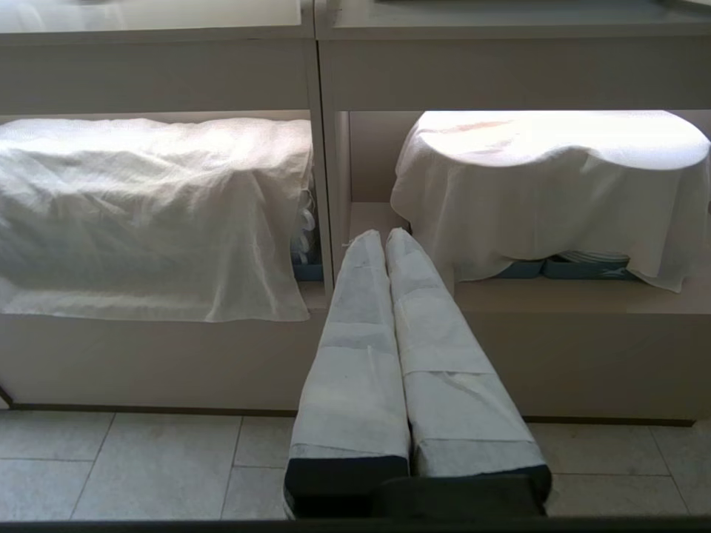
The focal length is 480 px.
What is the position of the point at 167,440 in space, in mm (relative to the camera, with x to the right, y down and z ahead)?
(-451, 419, 1136)

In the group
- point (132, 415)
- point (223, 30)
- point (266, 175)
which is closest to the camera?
point (223, 30)

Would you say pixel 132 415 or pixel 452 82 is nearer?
pixel 452 82

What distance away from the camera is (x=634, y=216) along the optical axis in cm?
82.8

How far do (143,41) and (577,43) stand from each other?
0.510 meters

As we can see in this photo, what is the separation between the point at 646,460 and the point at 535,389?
1.047 feet

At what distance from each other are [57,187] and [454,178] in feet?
2.412

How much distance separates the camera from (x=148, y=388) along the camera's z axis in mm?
1108

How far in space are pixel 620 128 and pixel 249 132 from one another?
67.7 cm

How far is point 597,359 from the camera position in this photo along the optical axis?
38.72 inches

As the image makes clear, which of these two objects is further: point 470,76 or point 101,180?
point 101,180

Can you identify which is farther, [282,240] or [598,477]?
[598,477]

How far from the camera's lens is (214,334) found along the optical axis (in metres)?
0.966

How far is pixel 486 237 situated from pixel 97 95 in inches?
25.57

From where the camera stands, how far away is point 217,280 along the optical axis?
90.0cm

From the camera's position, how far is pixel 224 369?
104.7 cm

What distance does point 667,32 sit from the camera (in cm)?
55.2

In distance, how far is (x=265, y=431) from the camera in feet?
3.787

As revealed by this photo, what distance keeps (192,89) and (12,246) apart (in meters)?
0.585

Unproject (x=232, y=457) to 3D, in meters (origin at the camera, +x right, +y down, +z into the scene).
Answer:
(-0.286, 0.446, 1.107)

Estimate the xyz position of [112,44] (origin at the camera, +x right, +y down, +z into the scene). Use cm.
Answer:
(-29.2, -26.8, 57.5)

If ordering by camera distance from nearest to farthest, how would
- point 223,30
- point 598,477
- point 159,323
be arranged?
1. point 223,30
2. point 159,323
3. point 598,477

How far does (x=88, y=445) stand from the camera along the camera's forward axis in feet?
3.703
